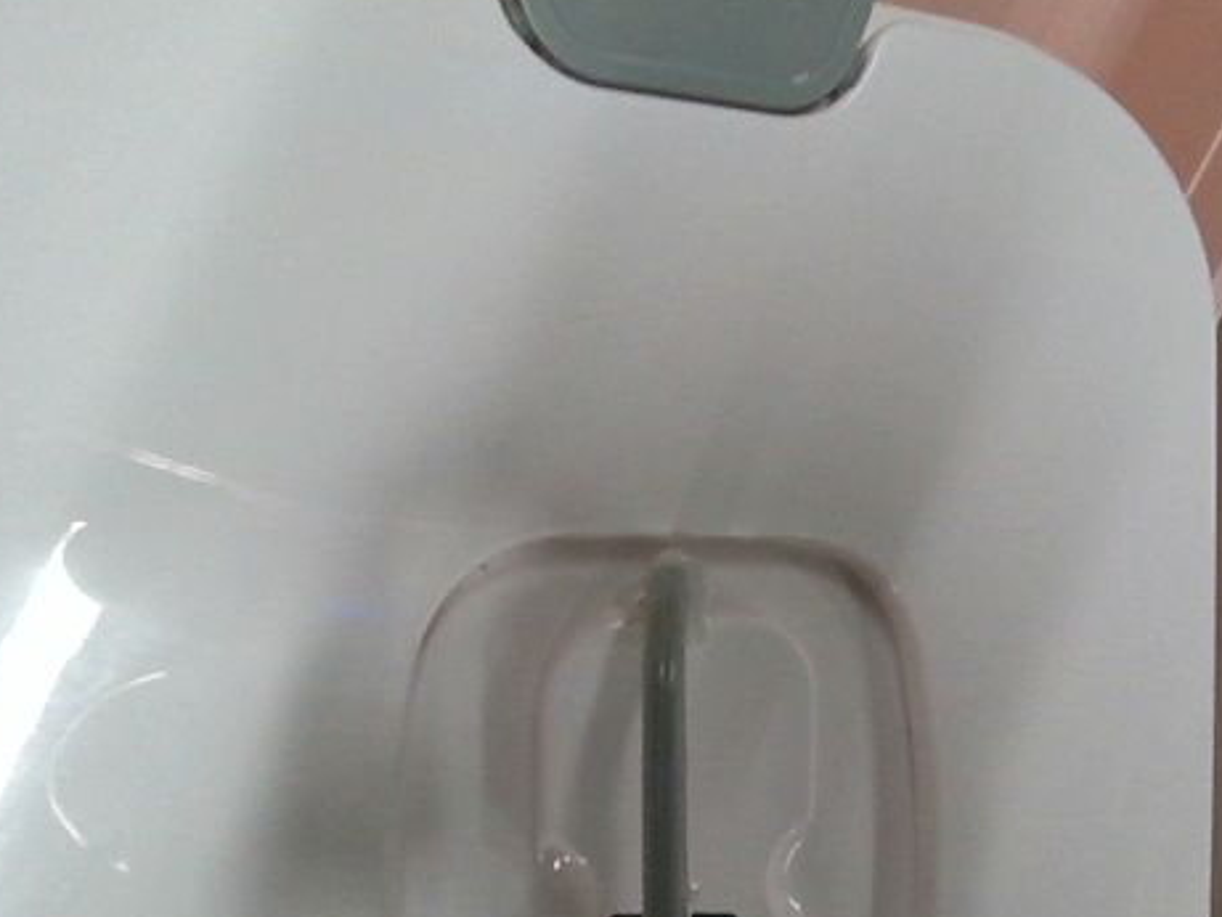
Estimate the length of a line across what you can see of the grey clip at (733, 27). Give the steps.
Physical span: about 6.0 cm
Edge pixels: (515, 27), (865, 27)
Span in pixels = 865 - 515 = 350 px
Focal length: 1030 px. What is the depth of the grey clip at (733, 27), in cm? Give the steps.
Depth = focal length * physical span / span in pixels = 1030 * 6.0 / 350 = 17.7 cm
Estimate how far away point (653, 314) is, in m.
0.186
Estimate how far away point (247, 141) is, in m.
0.163
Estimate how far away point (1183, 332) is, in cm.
19.8
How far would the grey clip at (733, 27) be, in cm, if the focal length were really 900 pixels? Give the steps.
Depth = focal length * physical span / span in pixels = 900 * 6.0 / 350 = 15.4 cm
